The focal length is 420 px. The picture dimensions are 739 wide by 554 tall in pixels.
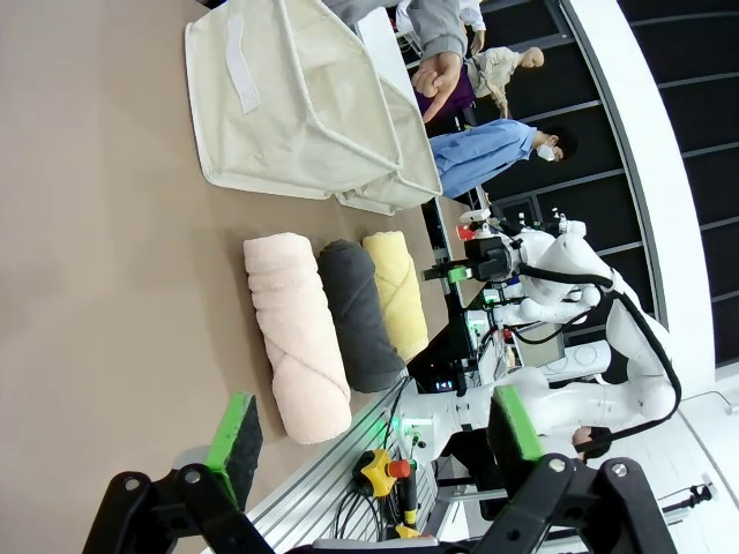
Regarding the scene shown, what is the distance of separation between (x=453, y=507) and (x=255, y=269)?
3.567ft

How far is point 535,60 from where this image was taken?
9.296 ft

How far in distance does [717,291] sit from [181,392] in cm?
471.7

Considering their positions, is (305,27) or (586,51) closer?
(305,27)

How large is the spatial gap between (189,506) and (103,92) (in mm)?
353

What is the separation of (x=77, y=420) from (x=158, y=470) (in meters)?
0.079

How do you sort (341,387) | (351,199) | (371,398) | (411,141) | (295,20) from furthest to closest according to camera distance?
(411,141) → (351,199) → (371,398) → (295,20) → (341,387)

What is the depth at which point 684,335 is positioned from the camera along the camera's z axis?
343.3 cm

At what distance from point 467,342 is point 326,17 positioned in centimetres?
175.8

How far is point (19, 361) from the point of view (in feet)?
0.637

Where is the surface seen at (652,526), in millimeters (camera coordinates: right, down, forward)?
(71, 61, 75)

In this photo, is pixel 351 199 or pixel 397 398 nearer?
pixel 351 199

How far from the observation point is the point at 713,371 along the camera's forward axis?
10.902ft

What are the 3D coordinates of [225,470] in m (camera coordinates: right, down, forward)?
(-0.043, 0.056, 0.112)

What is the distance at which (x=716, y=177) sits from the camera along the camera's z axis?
3.040m

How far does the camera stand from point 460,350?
205.3 cm

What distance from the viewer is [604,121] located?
3.522 metres

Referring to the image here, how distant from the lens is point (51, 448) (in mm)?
199

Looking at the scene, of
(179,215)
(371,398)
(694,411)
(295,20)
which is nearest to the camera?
(179,215)

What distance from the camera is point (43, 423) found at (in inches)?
7.83

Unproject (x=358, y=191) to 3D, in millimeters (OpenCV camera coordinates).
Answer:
(-18, -153, 683)

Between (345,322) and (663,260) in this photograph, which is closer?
(345,322)

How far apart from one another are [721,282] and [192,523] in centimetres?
477.7
